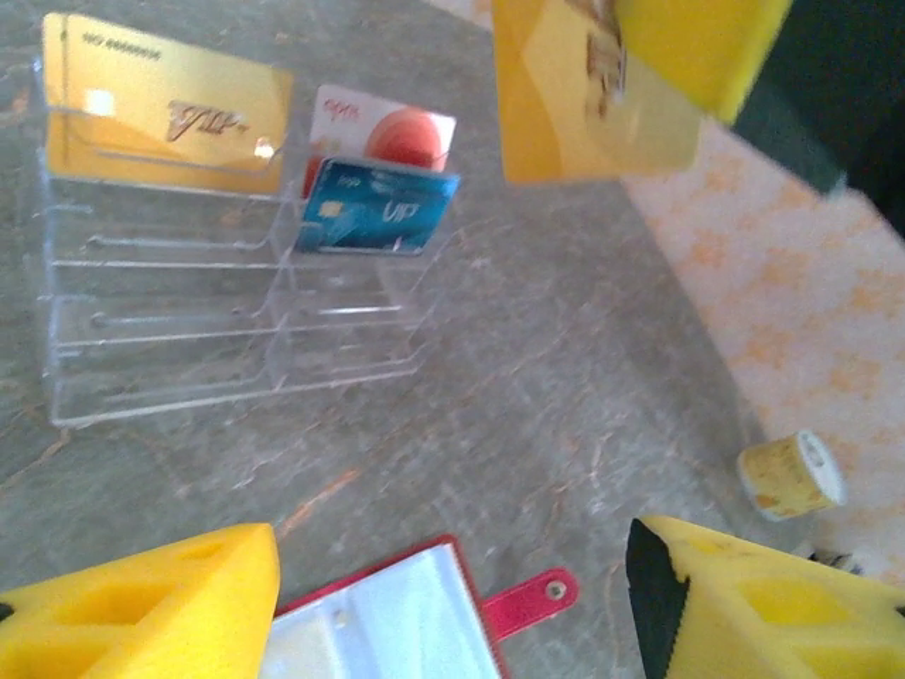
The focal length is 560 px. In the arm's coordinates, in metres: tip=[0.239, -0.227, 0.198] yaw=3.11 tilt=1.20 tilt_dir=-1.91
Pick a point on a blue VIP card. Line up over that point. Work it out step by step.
Blue VIP card: pixel (369, 205)
Spot straight below the gripper: (162, 663)
Error right in the image ≈ 0.024 m
Error up in the image ≈ 0.205 m
Image right, in the arm's axes = (cos(yaw), sin(yaw)) = (cos(3.11), sin(3.11)) = (-1.000, 0.032)
Image up, in the arm's axes = (-sin(yaw), cos(yaw)) = (-0.032, -1.000)
Move = error right × image right + error up × image up = 0.024 × (-1.000, 0.032) + 0.205 × (-0.032, -1.000) = (-0.031, -0.204) m
New position = tip + move = (0.239, -0.227) + (-0.031, -0.204) = (0.208, -0.431) m
Distance to move = √((-0.031)² + (-0.204)²) = 0.206 m
Lined up already (within 0.02 m)? 0.206 ≥ 0.02, so no
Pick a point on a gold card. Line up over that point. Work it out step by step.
Gold card: pixel (149, 109)
Spot straight below the gripper: (162, 663)
Error right in the image ≈ -0.082 m
Error up in the image ≈ 0.177 m
Image right, in the arm's axes = (cos(yaw), sin(yaw)) = (cos(3.11), sin(3.11)) = (-1.000, 0.032)
Image up, in the arm's axes = (-sin(yaw), cos(yaw)) = (-0.032, -1.000)
Move = error right × image right + error up × image up = -0.082 × (-1.000, 0.032) + 0.177 × (-0.032, -1.000) = (0.076, -0.180) m
New position = tip + move = (0.239, -0.227) + (0.076, -0.180) = (0.315, -0.407) m
Distance to move = √(0.076² + (-0.180)²) = 0.195 m
Lined up already (within 0.02 m)? 0.195 ≥ 0.02, so no
